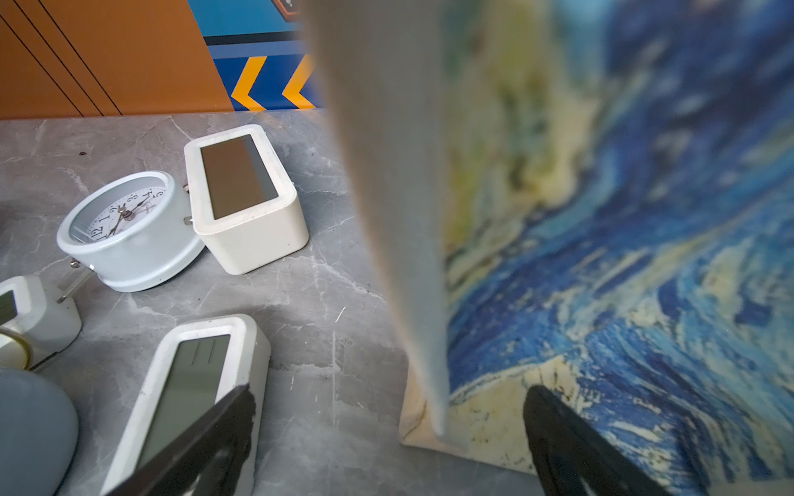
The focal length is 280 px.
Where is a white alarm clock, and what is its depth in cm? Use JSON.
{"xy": [125, 231], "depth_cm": 19.3}
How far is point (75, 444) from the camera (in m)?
0.154
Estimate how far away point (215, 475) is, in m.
0.076
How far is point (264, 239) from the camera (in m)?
0.210
